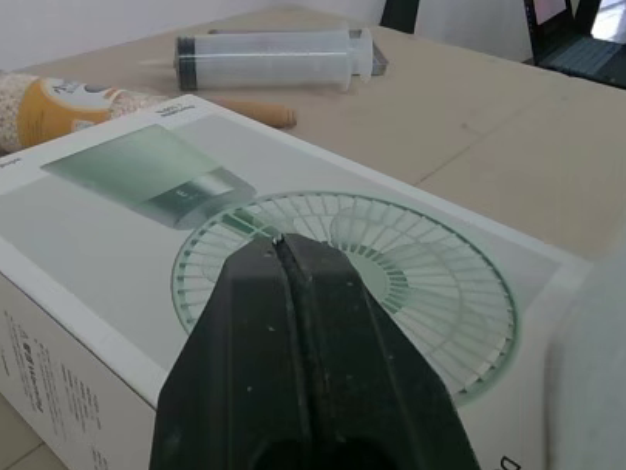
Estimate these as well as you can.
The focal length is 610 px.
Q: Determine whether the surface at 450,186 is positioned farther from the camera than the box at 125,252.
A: yes
